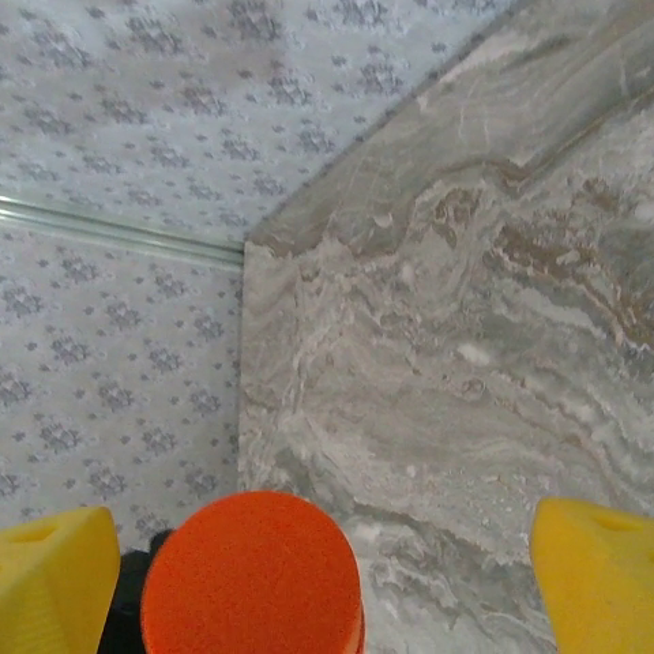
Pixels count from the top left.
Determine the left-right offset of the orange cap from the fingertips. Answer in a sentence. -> Lining my fingers up with the orange cap takes a sideways move of 1.5 centimetres to the left.
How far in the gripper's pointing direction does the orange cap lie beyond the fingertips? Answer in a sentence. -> The forward offset of the orange cap from the gripper's fingertips along the gripper's axis is 1.9 centimetres.
